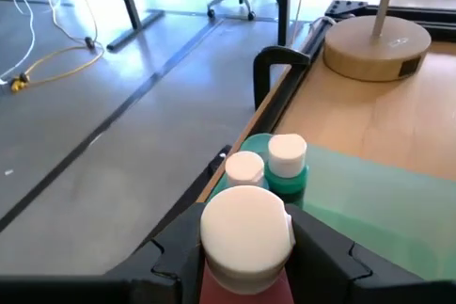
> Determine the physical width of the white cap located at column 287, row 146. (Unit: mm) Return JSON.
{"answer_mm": 25}
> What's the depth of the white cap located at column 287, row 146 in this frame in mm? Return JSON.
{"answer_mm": 218}
